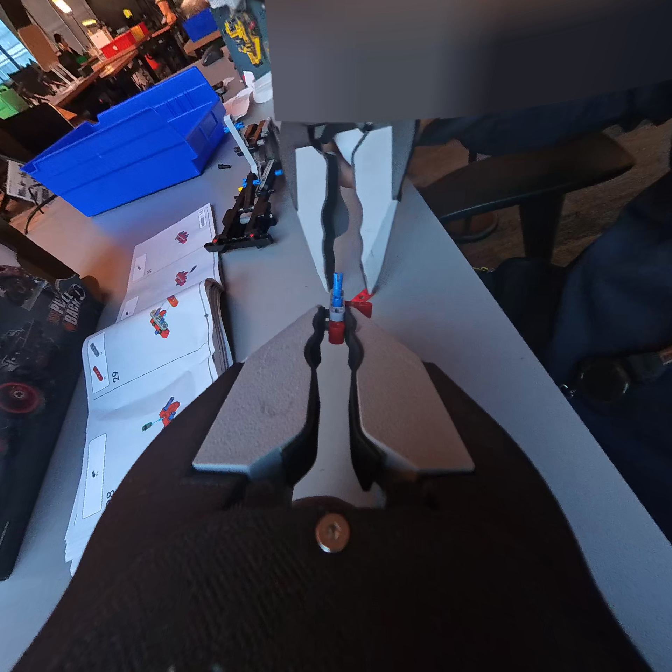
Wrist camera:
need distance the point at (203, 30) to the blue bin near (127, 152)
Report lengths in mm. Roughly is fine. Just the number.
2461
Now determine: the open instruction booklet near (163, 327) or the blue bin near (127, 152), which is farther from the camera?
blue bin
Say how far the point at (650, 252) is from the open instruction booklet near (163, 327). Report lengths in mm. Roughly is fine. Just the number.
354
